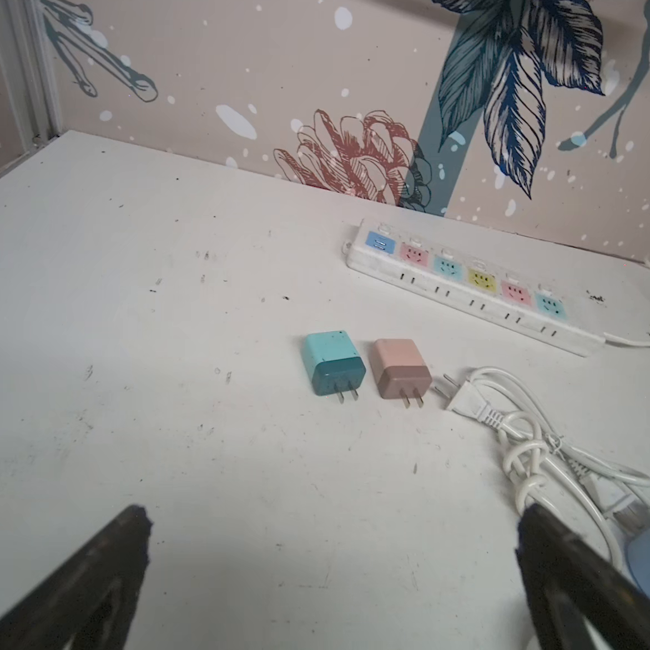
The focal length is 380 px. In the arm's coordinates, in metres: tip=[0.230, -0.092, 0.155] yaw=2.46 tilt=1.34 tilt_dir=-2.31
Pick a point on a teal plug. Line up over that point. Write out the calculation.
Teal plug: pixel (334, 366)
Where the gripper would land: below the picture
Error right in the picture ≈ 0.037 m
Error up in the picture ≈ 0.160 m
Picture right, in the arm's axes = (cos(yaw), sin(yaw)) = (cos(2.46), sin(2.46)) = (-0.777, 0.630)
Picture up, in the arm's axes = (-sin(yaw), cos(yaw)) = (-0.630, -0.777)
Move = error right × picture right + error up × picture up = 0.037 × (-0.777, 0.630) + 0.160 × (-0.630, -0.777) = (-0.130, -0.101) m
Goal = tip + move = (0.230, -0.092) + (-0.130, -0.101) = (0.100, -0.193) m
Length of the move = √((-0.130)² + (-0.101)²) = 0.165 m
Lined up to begin with (within 0.02 m)? 0.165 ≥ 0.02, so no
